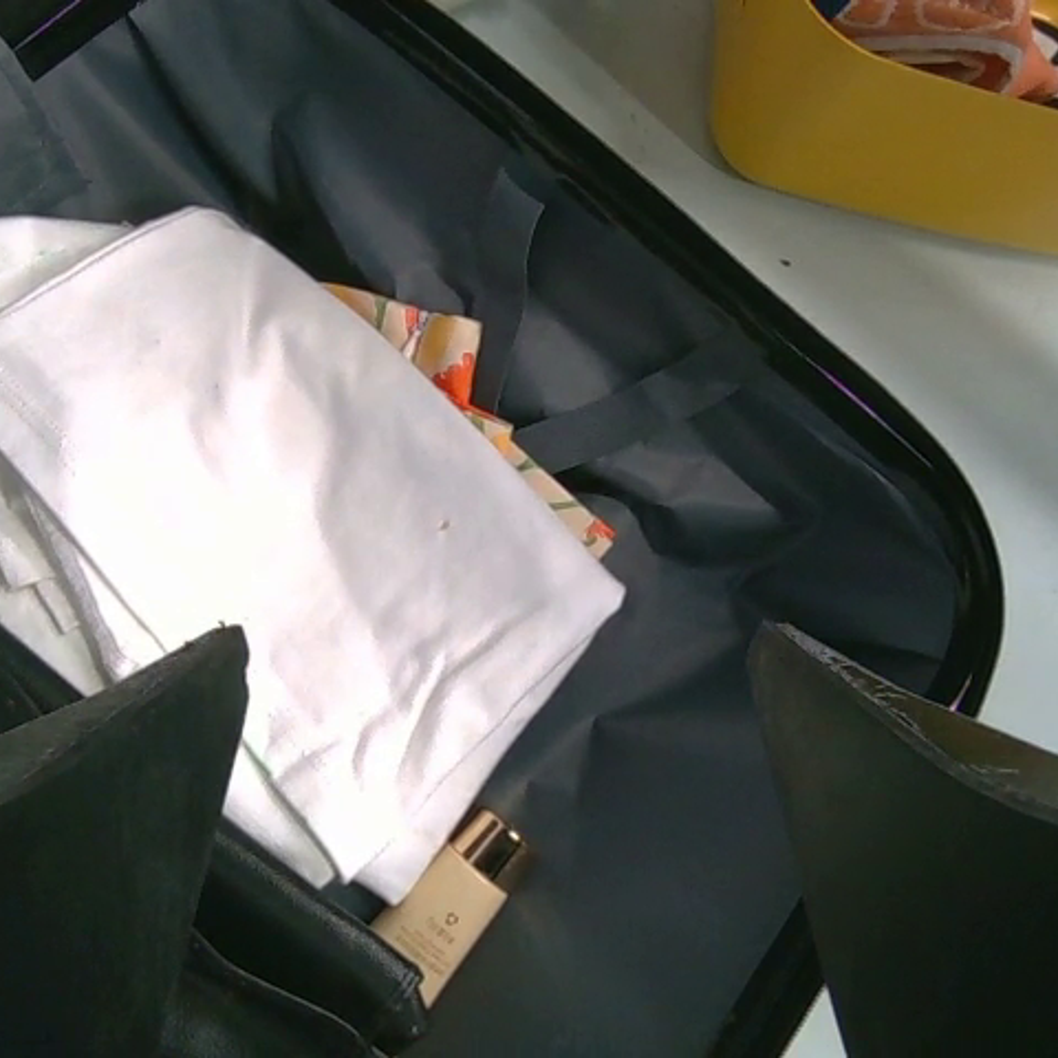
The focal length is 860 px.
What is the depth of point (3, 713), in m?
0.287
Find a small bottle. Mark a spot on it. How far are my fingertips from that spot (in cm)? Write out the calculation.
Where the fingertips would meet: pixel (502, 631), depth ≈ 14.9 cm
Small bottle: pixel (457, 898), depth ≈ 33.6 cm
Forward = object depth - fingertip depth = 33.6 - 14.9 = 18.7 cm
Right of the fingertips ≈ -2.0 cm
Down from the fingertips ≈ 12.8 cm
Distance = √(forward² + right² + down²) = √(18.7² + (-2.0)² + 12.8²) = 22.7 cm
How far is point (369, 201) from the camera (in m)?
0.363
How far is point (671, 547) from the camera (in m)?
0.391
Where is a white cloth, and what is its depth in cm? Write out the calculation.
Pixel: (225, 452)
Edges: (35, 279), (489, 769)
Apparent span = √((489 - 35)² + (769 - 279)²) = 668 px
Physical span ≈ 25.2 cm
Distance from the camera = focal length × physical span / apparent span = 860 × 25.2 / 668 = 32.4 cm
